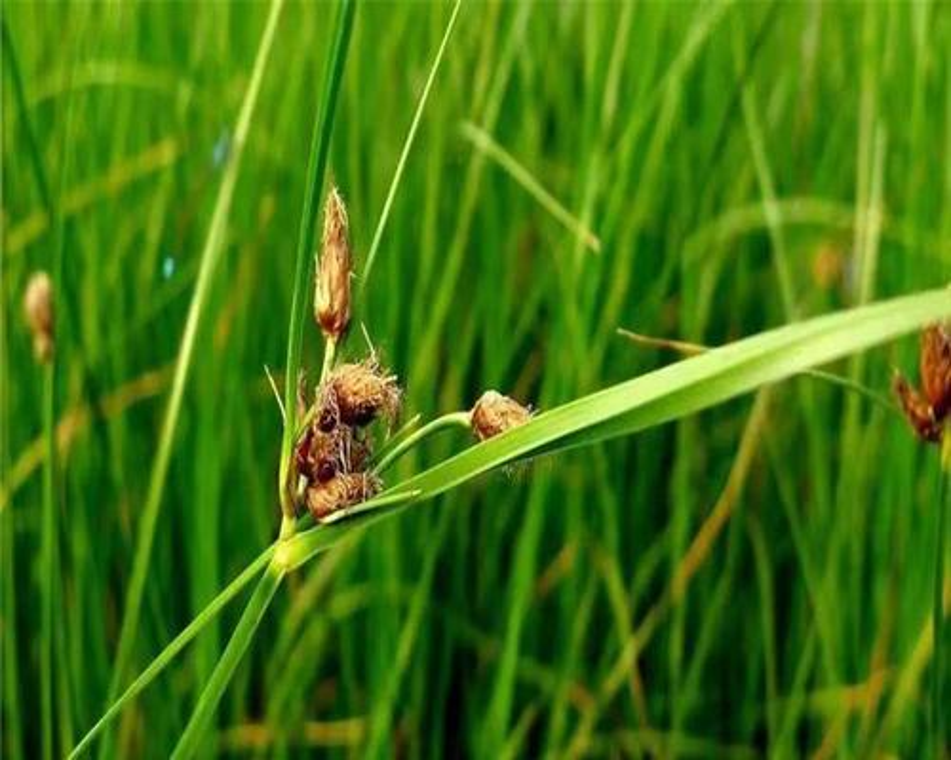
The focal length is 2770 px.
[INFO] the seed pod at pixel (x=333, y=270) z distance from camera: 12.1 inches
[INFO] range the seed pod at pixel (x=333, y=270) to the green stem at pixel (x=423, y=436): 0.8 inches
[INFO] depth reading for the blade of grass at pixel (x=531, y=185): 19.9 inches
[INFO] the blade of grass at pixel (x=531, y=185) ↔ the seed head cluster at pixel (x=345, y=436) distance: 8.1 inches
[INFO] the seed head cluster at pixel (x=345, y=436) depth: 12.1 inches
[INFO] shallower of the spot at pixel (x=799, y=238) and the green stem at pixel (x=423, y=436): the green stem at pixel (x=423, y=436)
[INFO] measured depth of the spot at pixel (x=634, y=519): 24.0 inches
